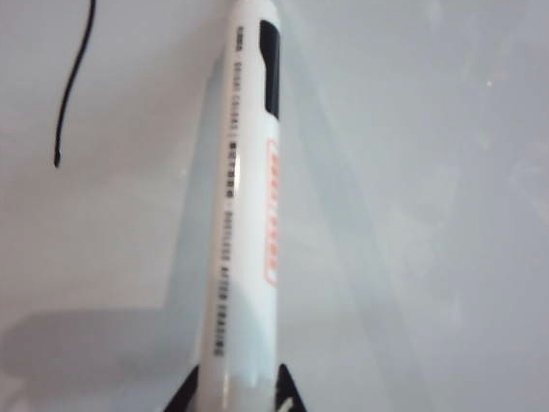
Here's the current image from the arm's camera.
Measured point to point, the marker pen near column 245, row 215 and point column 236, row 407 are 4 centimeters apart.
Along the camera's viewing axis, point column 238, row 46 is 11 centimeters out.
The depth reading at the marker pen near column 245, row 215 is 10 centimeters.
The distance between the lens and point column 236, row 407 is 8 centimeters.
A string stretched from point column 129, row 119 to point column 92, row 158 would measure 2 centimeters.
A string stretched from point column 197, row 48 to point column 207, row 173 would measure 4 centimeters.
